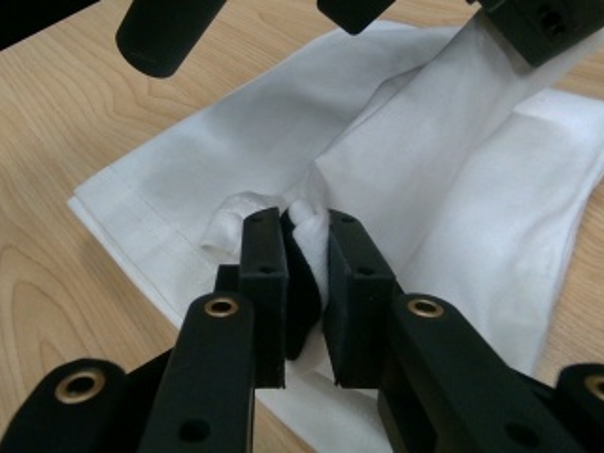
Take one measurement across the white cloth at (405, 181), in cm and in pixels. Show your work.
Physical size ≈ 19.6 cm
Edges: (142, 146), (582, 206)
Size in pixels = √((582 − 142)² + (206 − 146)²) = 444 px
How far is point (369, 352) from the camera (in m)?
0.08
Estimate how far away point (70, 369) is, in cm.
5.9
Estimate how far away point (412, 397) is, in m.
0.07
